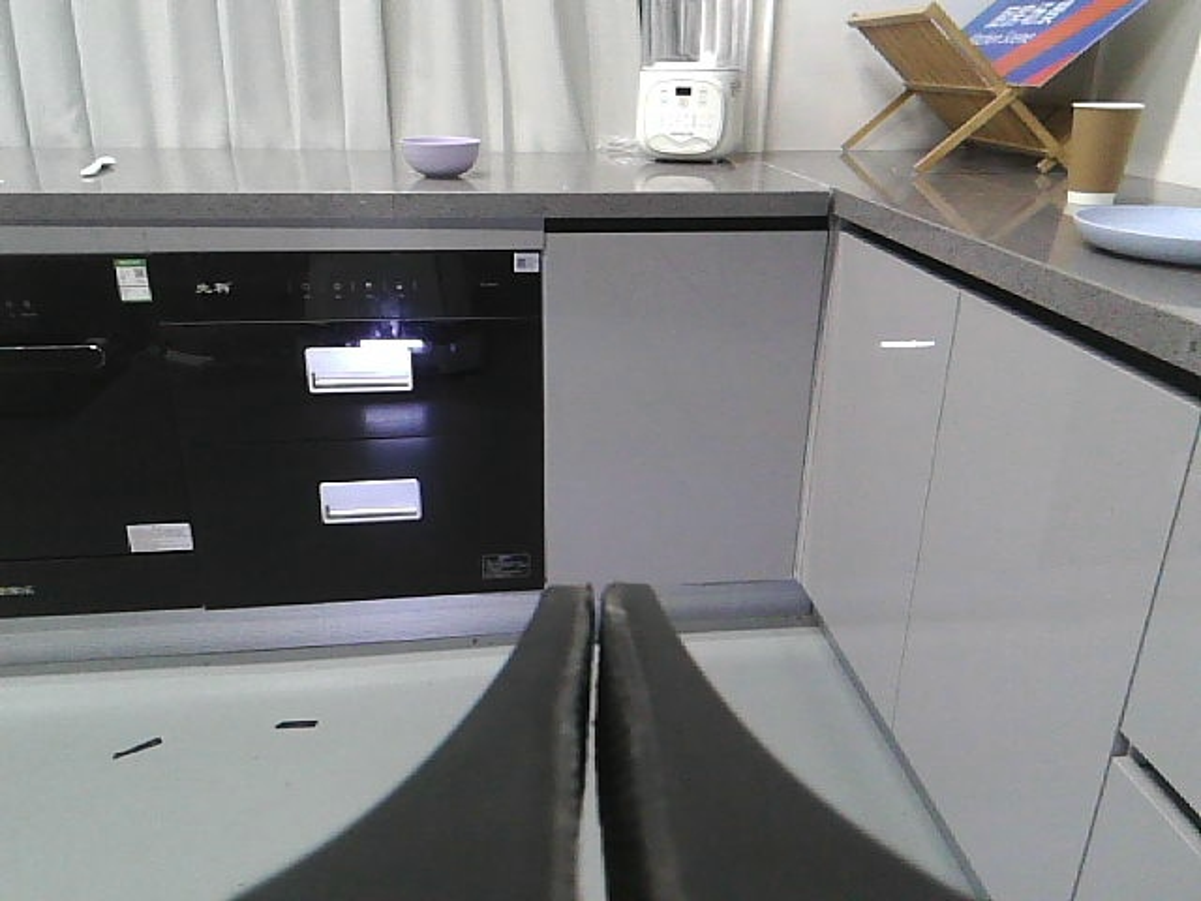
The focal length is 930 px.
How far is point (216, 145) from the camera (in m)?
1.95
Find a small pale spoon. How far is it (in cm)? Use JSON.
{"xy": [100, 167], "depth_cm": 157.2}
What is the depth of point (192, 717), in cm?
154.2
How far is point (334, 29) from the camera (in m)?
1.91
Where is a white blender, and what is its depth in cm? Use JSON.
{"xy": [693, 96], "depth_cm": 174.5}
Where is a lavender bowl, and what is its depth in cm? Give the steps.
Pixel: (441, 154)
Endpoints: (404, 157), (477, 157)
Size in the image = 477 - 404 = 73 px
Physical size ≈ 11.8 cm
Distance from the camera = focal length × physical size / size in the image = 930 × 11.8 / 73 = 150.3 cm
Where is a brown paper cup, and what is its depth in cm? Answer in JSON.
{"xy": [1102, 152], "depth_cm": 124.4}
